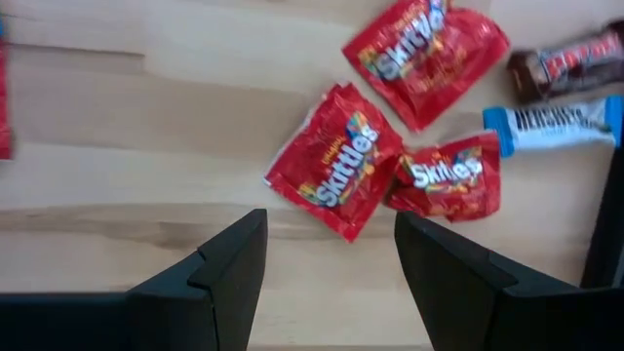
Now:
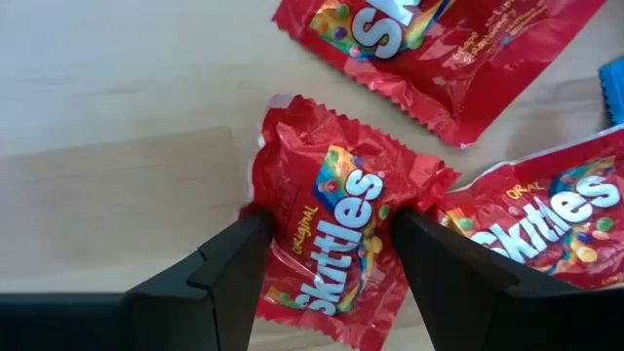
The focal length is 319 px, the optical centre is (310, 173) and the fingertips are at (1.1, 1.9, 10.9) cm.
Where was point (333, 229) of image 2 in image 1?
[350, 150]
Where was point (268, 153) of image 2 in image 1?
[325, 105]
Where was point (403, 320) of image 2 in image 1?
[372, 232]
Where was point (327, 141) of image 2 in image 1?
[356, 108]
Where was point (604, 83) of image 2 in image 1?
[484, 118]
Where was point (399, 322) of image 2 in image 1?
[369, 230]
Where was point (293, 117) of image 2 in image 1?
[342, 92]
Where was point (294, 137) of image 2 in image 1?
[341, 101]
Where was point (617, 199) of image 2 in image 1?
[481, 170]
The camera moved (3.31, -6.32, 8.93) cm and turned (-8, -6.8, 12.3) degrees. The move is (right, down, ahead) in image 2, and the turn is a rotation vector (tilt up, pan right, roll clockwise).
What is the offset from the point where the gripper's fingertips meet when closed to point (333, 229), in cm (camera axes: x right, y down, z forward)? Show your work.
In image 1: (350, 150)
Lens distortion: small
With the camera's turn undone = (350, 150) rotated by (8, 6.8, -12.3) degrees = (379, 91)
Parallax in y = 91 - 229 = -138 px
Pixels from centre = 91 - 173 = -82 px
Depth = (focal length * move down - pixels from centre * move ahead) / parallax = (319 * (-6.32) - (-82) * 8.93) / (-138) = (-2016.08 - (-732.26)) / (-138) = -1283.82 / (-138) = 9.3 cm
Right of the camera = (x - centre x) * depth / focal length = (333 - 310) * 9.3 / 319 = 0.7 cm
Down from the camera = (y - centre y) * depth / focal length = (229 - 173) * 9.3 / 319 = 1.6 cm
Offset = (right, down, depth) - fingertips = (0.7, 1.6, 9.3) - (1.1, 1.9, 10.9) = (-0.4, -0.3, -1.6) cm
Between the fingers? yes
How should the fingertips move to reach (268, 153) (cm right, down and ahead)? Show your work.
In image 1: (325, 105)
Lens distortion: small
With the camera's turn undone = (325, 105) rotated by (8, 6.8, -12.3) degrees = (344, 50)
Parallax in y = 50 - 153 = -103 px
Pixels from centre = 50 - 173 = -123 px
Depth = (focal length * move down - pixels from centre * move ahead) / parallax = (319 * (-6.32) - (-123) * 8.93) / (-103) = (-2016.08 - (-1098.39)) / (-103) = -917.69 / (-103) = 8.9 cm
Right of the camera = (x - centre x) * depth / focal length = (268 - 310) * 8.9 / 319 = -1.2 cm
Down from the camera = (y - centre y) * depth / focal length = (153 - 173) * 8.9 / 319 = -0.6 cm
Offset = (right, down, depth) - fingertips = (-1.2, -0.6, 8.9) - (1.1, 1.9, 10.9) = (-2.3, -2.5, -2.0) cm
Between the fingers? no
